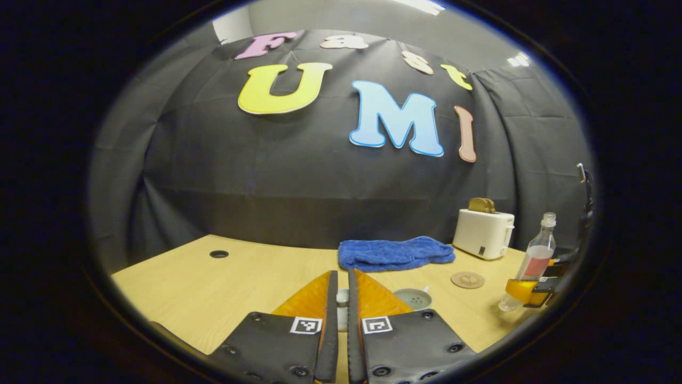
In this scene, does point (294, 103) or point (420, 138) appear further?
point (420, 138)

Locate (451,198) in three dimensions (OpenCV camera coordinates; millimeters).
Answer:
(463, 12, 604)

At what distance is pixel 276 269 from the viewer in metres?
0.374

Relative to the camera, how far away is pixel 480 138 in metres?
0.620

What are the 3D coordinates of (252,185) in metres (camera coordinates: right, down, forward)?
(-0.296, -0.041, 0.518)

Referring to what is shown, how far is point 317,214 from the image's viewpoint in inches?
21.72

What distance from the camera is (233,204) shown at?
513mm

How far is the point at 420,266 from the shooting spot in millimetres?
420

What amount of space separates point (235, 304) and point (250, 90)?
77.1cm

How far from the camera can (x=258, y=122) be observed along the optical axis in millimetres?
508

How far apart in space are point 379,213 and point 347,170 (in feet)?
0.650

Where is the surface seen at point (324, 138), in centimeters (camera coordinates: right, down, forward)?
(-5.4, -22.0, 54.5)

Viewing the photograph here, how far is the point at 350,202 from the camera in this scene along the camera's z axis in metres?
0.561

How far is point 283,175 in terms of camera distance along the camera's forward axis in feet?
1.746

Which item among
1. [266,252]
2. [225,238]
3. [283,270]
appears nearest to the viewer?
[283,270]

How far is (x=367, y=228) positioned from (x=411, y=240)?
18.6 centimetres

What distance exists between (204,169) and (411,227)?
32.24 inches

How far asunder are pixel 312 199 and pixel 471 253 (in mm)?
620

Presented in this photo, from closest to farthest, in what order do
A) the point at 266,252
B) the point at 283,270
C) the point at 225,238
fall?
the point at 283,270 → the point at 266,252 → the point at 225,238

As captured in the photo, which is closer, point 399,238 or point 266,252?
point 266,252

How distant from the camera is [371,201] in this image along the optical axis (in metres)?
0.568

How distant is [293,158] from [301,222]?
0.243 meters

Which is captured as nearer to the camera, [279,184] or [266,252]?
[266,252]
